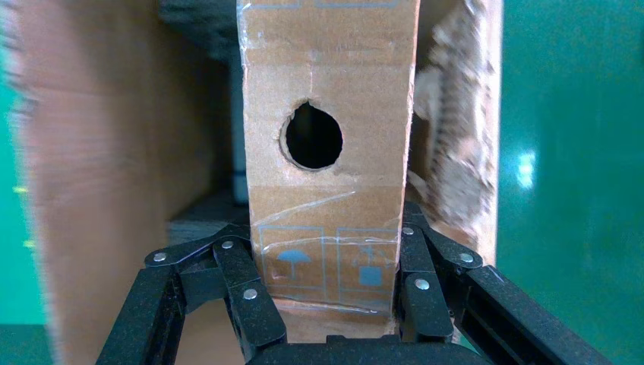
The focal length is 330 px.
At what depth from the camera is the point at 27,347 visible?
0.533 meters

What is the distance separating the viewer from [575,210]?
17.05 inches

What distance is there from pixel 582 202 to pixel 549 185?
51 millimetres

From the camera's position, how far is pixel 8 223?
1.582 feet

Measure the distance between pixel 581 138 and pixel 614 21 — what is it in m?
0.136

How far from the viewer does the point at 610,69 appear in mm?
395

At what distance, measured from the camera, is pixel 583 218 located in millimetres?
435

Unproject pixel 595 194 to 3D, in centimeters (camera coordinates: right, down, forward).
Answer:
(35.2, 1.0, 42.7)

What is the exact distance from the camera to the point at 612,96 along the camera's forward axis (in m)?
0.401

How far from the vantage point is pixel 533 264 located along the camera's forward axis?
453 millimetres

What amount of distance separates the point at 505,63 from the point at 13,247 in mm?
734

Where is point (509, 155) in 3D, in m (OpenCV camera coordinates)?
(0.238, -0.040, 0.424)

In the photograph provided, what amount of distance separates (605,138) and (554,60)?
11.9 centimetres

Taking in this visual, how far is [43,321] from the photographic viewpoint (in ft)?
1.712

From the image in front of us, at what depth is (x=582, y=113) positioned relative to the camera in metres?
0.407

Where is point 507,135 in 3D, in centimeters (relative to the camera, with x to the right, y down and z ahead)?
(23.3, -6.4, 41.9)
